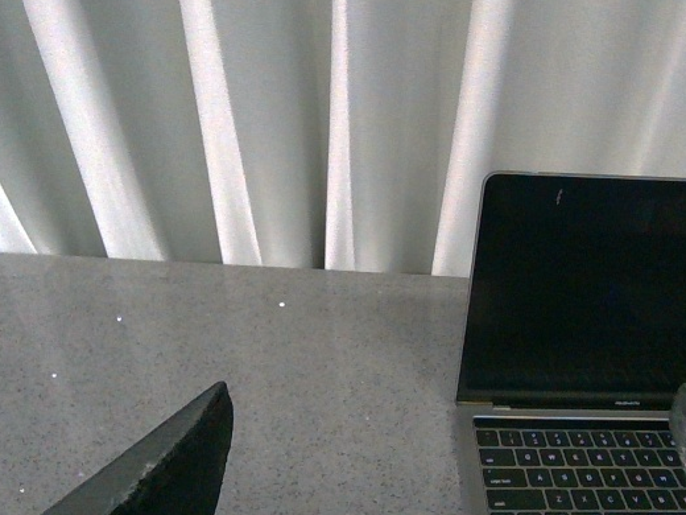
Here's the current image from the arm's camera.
I need to move sideways to line up with the laptop, and the move is 4.2 inches to the right.
The remaining forward travel before the fingers are even with the laptop is 7.9 inches.
